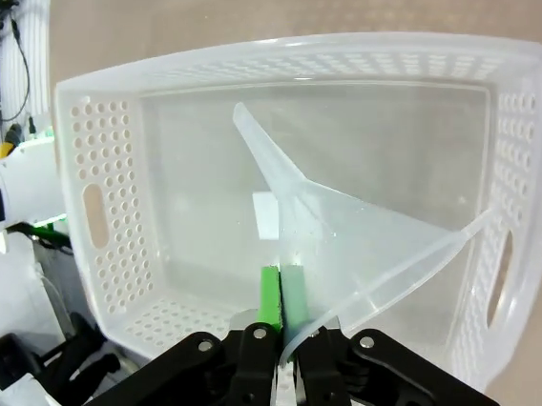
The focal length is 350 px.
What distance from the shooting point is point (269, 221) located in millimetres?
252

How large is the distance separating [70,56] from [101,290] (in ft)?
0.80

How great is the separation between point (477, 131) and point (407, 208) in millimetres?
66

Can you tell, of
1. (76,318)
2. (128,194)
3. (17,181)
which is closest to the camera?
(128,194)

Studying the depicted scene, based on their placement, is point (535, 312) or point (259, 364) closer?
point (259, 364)

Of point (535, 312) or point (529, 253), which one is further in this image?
point (535, 312)

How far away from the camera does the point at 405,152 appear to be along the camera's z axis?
19.9 centimetres

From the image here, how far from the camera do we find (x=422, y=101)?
0.606 ft

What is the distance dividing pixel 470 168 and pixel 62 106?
27.7 cm

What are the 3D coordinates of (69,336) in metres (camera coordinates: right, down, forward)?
(-1.628, 1.083, 2.307)

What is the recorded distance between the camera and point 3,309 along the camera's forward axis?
1.89m

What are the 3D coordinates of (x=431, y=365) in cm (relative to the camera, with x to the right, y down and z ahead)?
(4.6, 4.7, 8.4)

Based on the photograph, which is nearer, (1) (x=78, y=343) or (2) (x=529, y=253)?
(2) (x=529, y=253)

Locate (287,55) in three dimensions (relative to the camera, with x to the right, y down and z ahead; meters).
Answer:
(0.007, -0.066, 0.144)

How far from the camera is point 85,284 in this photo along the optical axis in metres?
0.25

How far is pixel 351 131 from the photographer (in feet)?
0.69

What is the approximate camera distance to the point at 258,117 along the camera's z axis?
0.23m

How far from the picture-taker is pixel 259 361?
0.289 feet

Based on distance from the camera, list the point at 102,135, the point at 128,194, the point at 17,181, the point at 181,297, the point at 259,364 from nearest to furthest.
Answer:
the point at 259,364 < the point at 102,135 < the point at 128,194 < the point at 181,297 < the point at 17,181

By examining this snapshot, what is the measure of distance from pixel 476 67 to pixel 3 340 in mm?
2875

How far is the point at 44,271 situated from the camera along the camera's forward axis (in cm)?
216.5

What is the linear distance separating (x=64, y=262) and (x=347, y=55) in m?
2.38

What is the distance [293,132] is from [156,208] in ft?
0.49
